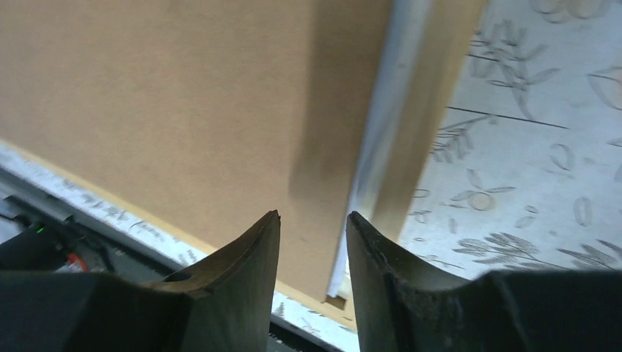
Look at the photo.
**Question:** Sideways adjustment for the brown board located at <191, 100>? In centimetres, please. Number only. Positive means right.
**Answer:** -6.5

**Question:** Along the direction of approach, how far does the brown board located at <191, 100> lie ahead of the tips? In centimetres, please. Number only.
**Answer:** 5.9

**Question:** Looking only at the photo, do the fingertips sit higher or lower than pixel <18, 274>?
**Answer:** higher

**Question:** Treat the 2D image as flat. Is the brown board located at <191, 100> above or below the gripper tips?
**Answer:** above

